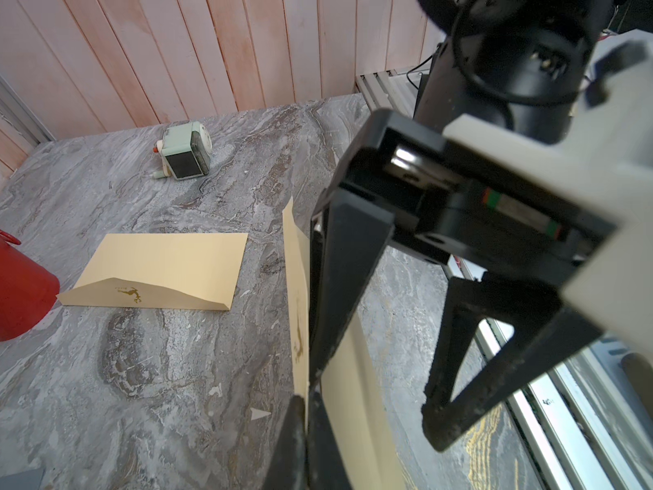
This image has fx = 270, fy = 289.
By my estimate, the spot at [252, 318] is 30.2 centimetres from the camera.
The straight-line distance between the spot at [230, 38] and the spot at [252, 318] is 51.4 centimetres.
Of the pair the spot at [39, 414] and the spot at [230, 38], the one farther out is the spot at [230, 38].
